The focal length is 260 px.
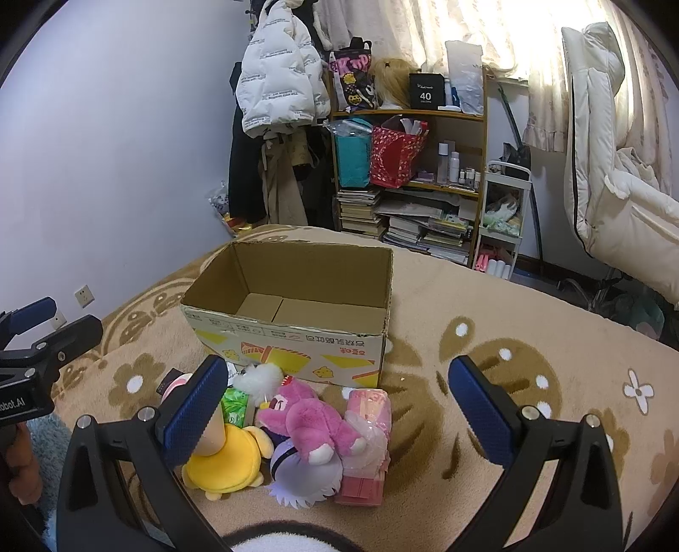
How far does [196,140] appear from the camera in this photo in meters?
1.080

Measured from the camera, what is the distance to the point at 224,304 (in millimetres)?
378

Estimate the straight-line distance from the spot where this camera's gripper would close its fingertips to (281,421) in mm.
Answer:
143

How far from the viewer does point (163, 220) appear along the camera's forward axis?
1.097 m

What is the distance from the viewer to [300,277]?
1.308 feet

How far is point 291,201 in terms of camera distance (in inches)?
50.42

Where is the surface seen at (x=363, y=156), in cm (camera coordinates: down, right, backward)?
(-54.6, 10.7, -104.8)

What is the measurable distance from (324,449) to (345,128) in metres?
1.174

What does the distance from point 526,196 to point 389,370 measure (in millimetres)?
1194

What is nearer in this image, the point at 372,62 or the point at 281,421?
the point at 281,421

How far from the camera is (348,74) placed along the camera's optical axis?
866mm

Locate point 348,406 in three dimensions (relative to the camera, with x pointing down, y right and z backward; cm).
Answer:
(14.3, 1.2, -27.6)

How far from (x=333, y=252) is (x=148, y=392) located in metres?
0.351

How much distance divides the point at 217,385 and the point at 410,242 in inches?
47.92

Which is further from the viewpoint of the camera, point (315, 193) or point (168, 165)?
point (315, 193)

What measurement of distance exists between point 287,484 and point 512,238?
1088 millimetres

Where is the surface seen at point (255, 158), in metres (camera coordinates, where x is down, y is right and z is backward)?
(-0.592, -0.397, -1.113)

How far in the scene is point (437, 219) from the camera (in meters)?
1.103

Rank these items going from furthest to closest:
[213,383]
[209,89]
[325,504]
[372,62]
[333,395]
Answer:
[209,89]
[372,62]
[333,395]
[325,504]
[213,383]

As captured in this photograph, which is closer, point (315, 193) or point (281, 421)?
point (281, 421)

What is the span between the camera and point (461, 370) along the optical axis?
0.298 feet

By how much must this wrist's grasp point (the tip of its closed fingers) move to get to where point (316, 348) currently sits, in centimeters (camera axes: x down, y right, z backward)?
(3.2, -2.4, -13.3)

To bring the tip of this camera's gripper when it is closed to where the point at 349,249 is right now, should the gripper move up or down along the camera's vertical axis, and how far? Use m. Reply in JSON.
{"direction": "up", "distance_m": 0.079}

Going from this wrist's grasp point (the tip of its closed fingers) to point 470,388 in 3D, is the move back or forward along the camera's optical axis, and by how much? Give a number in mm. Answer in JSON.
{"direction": "back", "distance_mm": 48}

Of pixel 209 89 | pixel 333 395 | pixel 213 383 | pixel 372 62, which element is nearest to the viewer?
pixel 213 383

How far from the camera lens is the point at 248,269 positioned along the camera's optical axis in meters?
0.410

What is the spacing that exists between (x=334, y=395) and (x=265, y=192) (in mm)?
1167
